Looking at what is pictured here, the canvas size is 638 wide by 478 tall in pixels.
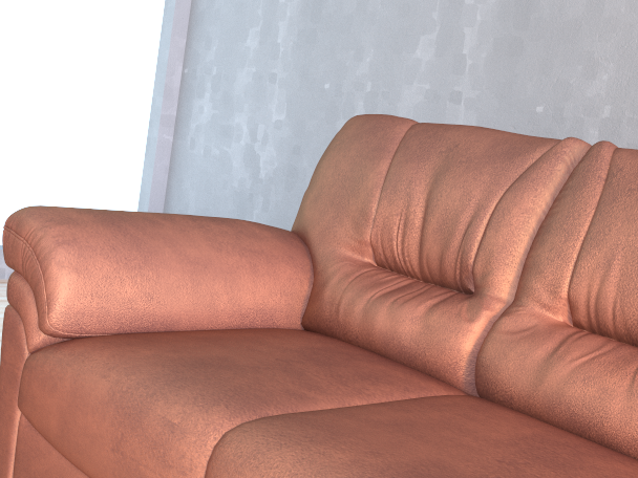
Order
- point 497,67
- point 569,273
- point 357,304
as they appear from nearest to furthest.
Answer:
1. point 569,273
2. point 357,304
3. point 497,67

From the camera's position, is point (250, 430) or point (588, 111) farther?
point (588, 111)

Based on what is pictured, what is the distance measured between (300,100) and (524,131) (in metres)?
1.16

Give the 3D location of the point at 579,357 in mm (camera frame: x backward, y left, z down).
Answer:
(-1643, -459, 210)

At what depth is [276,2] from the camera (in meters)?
4.09

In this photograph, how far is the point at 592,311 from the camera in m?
1.72

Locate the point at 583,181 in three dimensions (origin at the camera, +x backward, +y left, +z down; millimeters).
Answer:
(-1824, -517, -112)

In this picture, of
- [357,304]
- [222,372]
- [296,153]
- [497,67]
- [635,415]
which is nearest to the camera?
[635,415]

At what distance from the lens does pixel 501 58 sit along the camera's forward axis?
318 centimetres

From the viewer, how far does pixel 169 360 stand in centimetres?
167

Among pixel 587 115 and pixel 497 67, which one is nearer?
pixel 587 115

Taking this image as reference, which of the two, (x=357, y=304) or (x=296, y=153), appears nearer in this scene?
(x=357, y=304)

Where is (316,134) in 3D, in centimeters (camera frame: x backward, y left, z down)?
(-386, 1, -43)

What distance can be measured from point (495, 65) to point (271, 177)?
1240mm

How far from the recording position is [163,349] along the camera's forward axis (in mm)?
1735

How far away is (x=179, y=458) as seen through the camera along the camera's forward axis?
4.75ft

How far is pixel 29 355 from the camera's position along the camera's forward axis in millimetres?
1862

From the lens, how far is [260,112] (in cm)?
414

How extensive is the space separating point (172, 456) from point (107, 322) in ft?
1.56

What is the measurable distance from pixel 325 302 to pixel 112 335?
499 millimetres

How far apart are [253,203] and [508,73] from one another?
143cm

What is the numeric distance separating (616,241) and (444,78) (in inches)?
69.5

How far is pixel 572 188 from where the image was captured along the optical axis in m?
1.84
